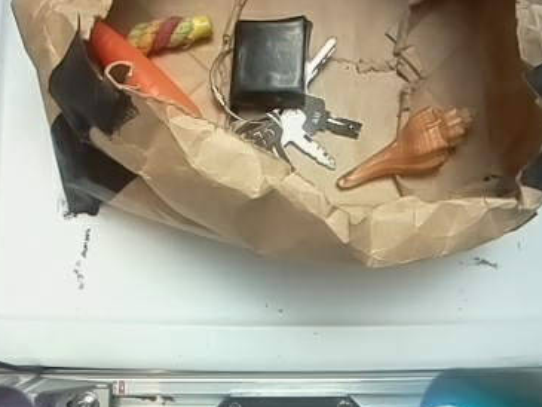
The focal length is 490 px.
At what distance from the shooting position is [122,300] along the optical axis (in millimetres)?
282

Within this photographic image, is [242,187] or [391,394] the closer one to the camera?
[242,187]

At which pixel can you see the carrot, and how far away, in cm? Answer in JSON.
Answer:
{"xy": [138, 67], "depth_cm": 27.2}

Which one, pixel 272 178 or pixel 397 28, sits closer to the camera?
pixel 272 178

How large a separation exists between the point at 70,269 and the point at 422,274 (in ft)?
0.692

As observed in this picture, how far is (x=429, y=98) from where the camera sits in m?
0.316

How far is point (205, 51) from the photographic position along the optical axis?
309 millimetres

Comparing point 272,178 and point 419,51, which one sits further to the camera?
point 419,51

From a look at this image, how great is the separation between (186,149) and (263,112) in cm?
12.9

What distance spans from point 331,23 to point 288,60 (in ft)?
0.188

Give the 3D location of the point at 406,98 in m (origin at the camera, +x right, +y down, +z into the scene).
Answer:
(0.083, -0.064, 0.312)

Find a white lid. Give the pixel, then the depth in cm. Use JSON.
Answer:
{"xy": [287, 296], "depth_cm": 28.9}

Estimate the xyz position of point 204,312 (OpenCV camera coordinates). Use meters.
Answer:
(-0.039, 0.064, 0.284)

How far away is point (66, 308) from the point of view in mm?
278

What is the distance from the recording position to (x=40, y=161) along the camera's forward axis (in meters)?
0.291

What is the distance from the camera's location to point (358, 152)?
1.018 ft

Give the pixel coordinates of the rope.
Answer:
(171,33)

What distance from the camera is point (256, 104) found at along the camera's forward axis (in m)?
0.294

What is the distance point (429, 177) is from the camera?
1.001 feet

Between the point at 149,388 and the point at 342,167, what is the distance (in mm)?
177
